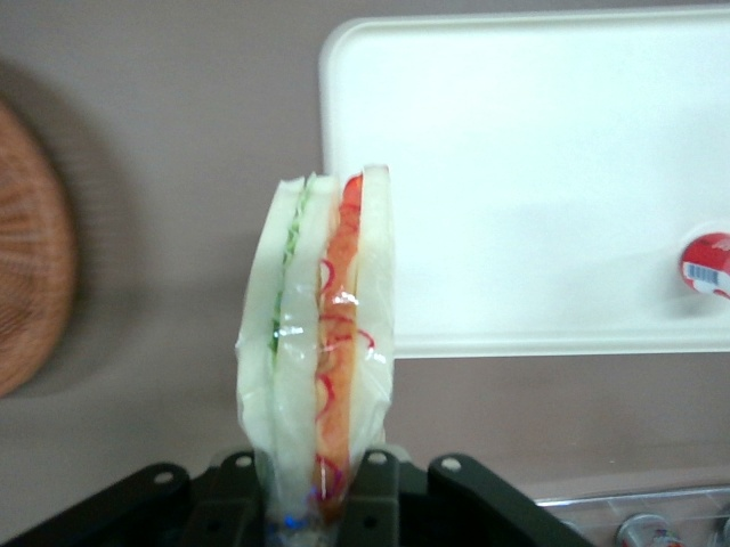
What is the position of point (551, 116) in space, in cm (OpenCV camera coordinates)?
(14.2, -12.6, 34.0)

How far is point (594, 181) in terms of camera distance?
1.152 ft

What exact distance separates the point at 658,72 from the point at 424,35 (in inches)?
7.00

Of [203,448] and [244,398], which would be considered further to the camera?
[203,448]

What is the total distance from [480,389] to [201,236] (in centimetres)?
28.0

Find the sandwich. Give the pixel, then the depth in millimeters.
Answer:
[319, 341], 129 millimeters

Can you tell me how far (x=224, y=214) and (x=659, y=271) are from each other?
368mm

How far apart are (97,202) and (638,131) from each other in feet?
1.439

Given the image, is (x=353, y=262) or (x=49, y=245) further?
(x=49, y=245)

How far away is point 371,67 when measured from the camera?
1.097 ft

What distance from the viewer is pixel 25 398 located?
1.356 ft

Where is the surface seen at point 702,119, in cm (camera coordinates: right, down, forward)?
(25.6, -12.3, 33.8)

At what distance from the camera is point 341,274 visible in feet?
0.467

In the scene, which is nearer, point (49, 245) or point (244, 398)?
point (244, 398)

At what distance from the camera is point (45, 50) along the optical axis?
339mm

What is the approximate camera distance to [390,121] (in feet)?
1.128

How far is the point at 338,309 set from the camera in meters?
0.135

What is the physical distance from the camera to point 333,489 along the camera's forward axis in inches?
4.50
